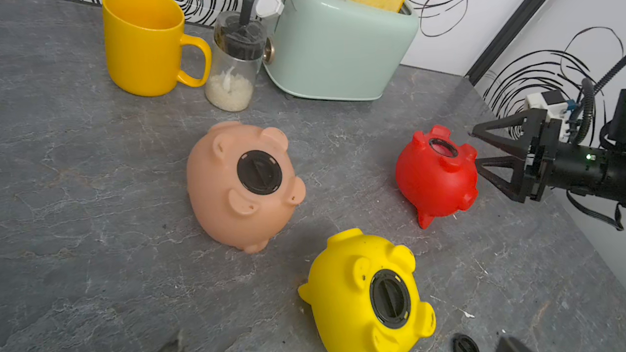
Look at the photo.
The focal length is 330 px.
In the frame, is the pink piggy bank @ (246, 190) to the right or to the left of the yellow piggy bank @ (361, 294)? left
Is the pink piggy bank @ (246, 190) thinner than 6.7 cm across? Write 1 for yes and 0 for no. 0
